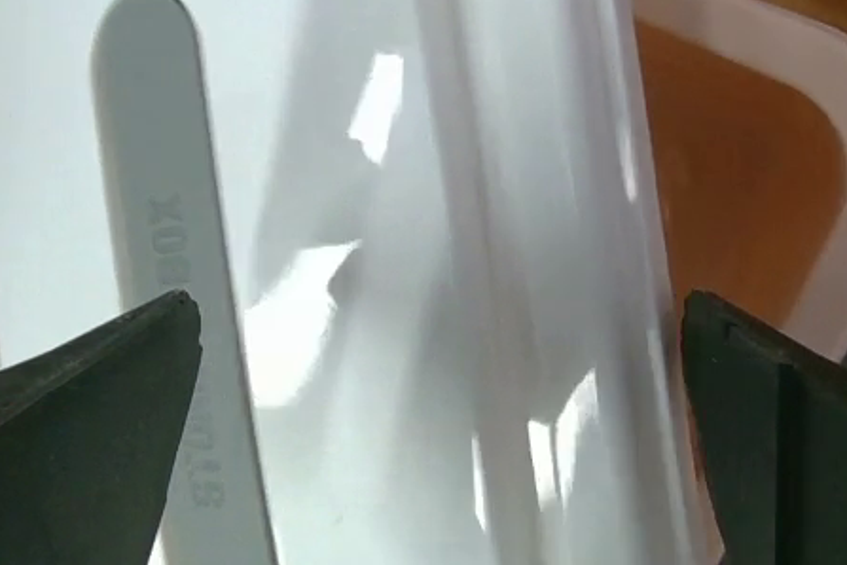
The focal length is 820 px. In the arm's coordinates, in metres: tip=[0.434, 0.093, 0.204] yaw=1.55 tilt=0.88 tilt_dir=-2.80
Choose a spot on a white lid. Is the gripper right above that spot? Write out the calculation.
White lid: pixel (258, 4)
Going straight down, the gripper lands at: (451, 306)
Offset right in the picture ≈ -0.046 m
Offset up in the picture ≈ 0.059 m
Picture right, in the arm's axes = (cos(yaw), sin(yaw)) = (cos(1.55), sin(1.55)) = (0.021, 1.000)
Picture up, in the arm's axes = (-sin(yaw), cos(yaw)) = (-1.000, 0.021)
Move = offset right × picture right + offset up × picture up = -0.046 × (0.021, 1.000) + 0.059 × (-1.000, 0.021) = (-0.060, -0.045) m
Goal = tip + move = (0.434, 0.093) + (-0.060, -0.045) = (0.374, 0.048) m
Distance to move = √((-0.060)² + (-0.045)²) = 0.075 m
Lined up (within 0.02 m)? 0.075 ≥ 0.02, so no
